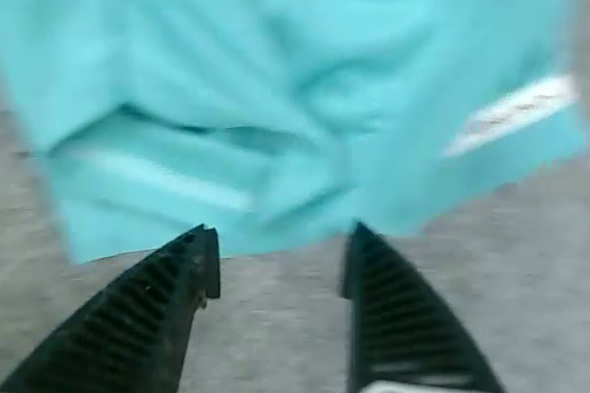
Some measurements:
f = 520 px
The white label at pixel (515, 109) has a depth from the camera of 8.3 in.
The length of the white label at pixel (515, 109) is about 2.1 in.
